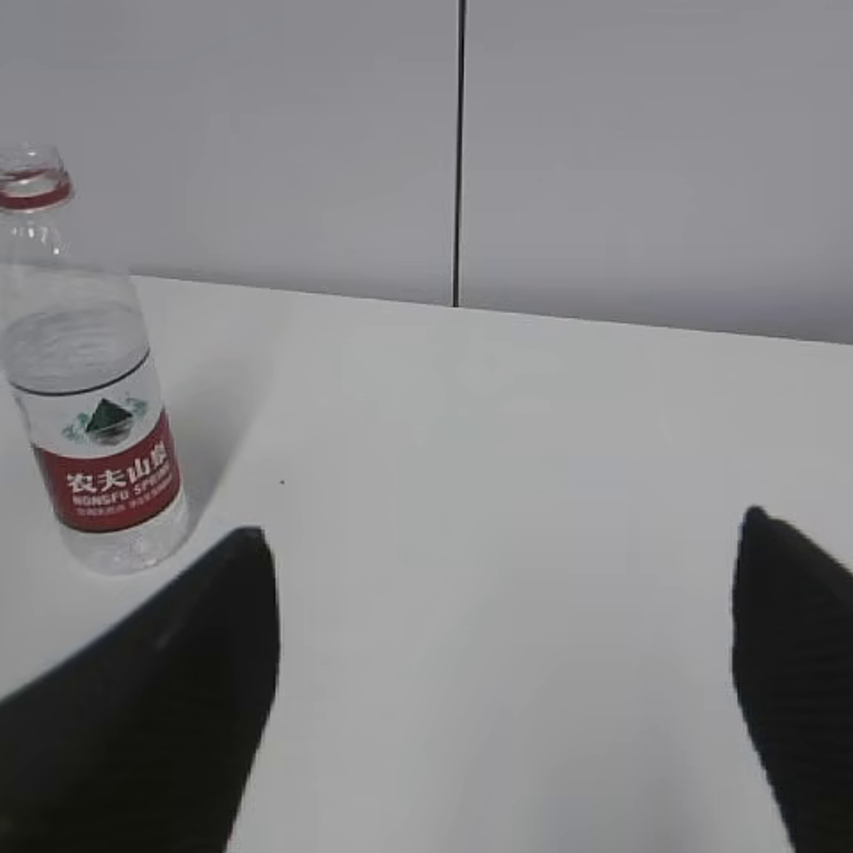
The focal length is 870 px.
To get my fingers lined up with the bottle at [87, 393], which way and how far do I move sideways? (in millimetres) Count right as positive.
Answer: -188
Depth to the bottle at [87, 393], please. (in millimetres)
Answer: 403
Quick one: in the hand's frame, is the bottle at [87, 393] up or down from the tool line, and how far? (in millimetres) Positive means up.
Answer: -93
